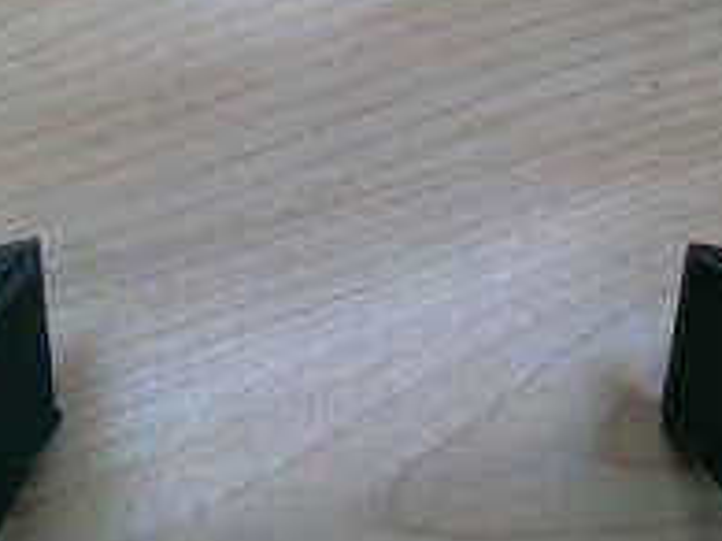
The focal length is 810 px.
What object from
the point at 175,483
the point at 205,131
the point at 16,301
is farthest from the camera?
the point at 205,131

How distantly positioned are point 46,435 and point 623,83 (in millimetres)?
102

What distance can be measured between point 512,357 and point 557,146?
0.118ft

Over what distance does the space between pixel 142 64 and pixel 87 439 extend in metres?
0.061

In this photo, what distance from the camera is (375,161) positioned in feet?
0.400

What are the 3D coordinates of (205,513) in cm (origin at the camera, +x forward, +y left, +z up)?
(9.8, 1.9, -3.0)

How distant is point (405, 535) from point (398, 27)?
0.264 ft

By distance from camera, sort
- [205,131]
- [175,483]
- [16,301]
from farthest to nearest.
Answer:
[205,131] > [175,483] > [16,301]

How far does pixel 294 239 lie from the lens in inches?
4.53

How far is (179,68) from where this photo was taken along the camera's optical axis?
12.7 cm

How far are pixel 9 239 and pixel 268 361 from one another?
0.042 m

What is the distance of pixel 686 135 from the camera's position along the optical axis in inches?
5.07

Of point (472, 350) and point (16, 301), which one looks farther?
point (472, 350)

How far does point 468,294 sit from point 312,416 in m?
0.028

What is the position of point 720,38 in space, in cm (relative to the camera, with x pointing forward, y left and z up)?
(13.8, -5.9, 3.9)

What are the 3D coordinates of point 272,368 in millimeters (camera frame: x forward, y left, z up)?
(106, 12, -13)

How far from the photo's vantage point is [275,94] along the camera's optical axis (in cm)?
12.6

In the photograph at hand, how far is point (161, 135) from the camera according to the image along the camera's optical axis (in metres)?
0.121

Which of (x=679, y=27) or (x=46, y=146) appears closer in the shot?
(x=46, y=146)

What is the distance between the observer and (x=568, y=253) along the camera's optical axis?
0.386 ft

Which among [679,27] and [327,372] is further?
[679,27]

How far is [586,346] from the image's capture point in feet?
0.367

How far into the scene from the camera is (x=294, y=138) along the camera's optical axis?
0.123 m
